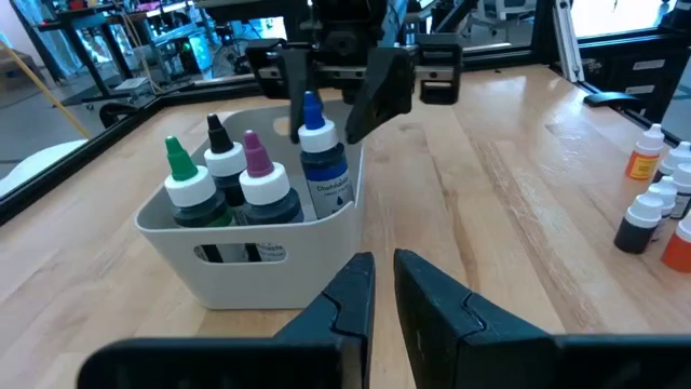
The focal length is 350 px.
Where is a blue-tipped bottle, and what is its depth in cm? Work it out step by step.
Pixel: (322, 156)
Opposite edges: (300, 158), (343, 148)
Apparent size = √((343 − 300)² + (158 − 148)²) = 44 px
Physical size ≈ 3.3 cm
Depth = focal length × physical size ÷ apparent size = 350 × 3.3 ÷ 44 = 26.2 cm
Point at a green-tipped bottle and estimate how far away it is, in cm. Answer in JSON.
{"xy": [200, 211], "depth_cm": 21.8}
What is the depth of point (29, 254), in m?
0.347
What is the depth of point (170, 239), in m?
0.209
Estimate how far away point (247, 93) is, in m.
0.684
